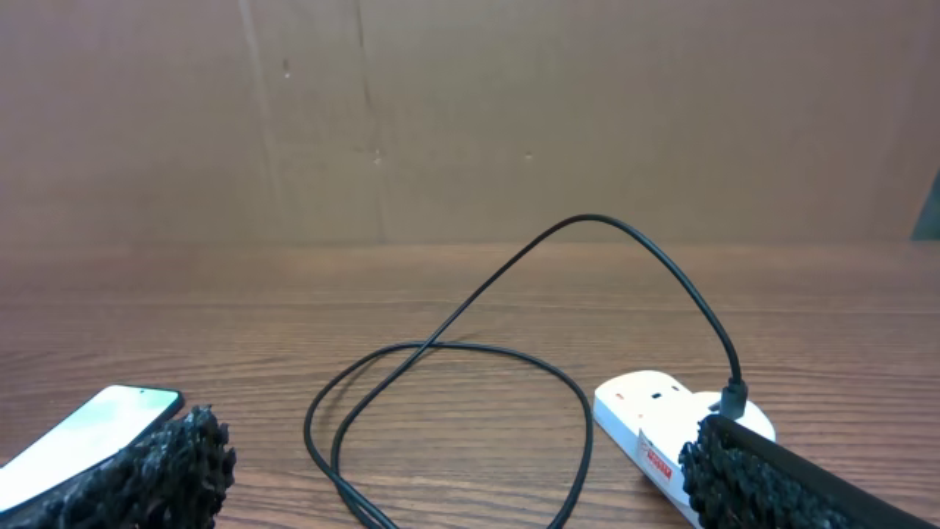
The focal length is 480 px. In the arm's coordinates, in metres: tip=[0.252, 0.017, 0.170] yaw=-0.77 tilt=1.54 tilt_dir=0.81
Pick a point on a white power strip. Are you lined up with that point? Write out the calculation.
White power strip: at (661, 434)
Going straight down, the gripper lands: below the picture
Gap right in the picture ≈ 0.102 m
Gap up in the picture ≈ 0.124 m
Picture right, in the arm's axes = (cos(yaw), sin(yaw)) = (cos(-0.77), sin(-0.77)) = (0.718, -0.696)
Picture up, in the arm's axes = (-sin(yaw), cos(yaw)) = (0.696, 0.718)
Move = gap right × picture right + gap up × picture up = 0.102 × (0.718, -0.696) + 0.124 × (0.696, 0.718) = (0.160, 0.018) m
Target = tip + move = (0.252, 0.017) + (0.160, 0.018) = (0.412, 0.035) m
Length of the move = √(0.160² + 0.018²) = 0.161 m
Lined up (within 0.02 m)? 0.161 ≥ 0.02, so no
